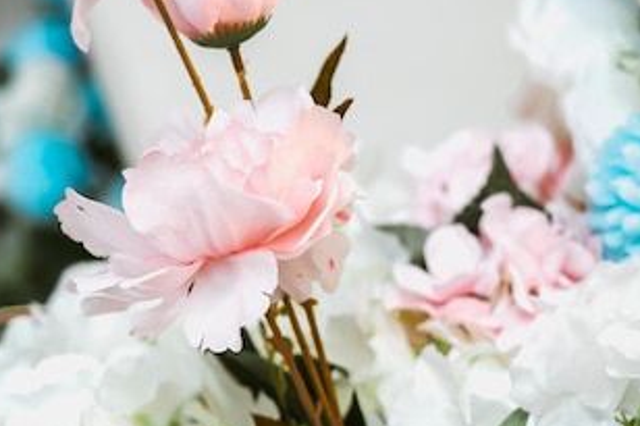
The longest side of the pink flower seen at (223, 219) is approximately ten centimetres.
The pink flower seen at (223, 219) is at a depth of seventy-six centimetres.
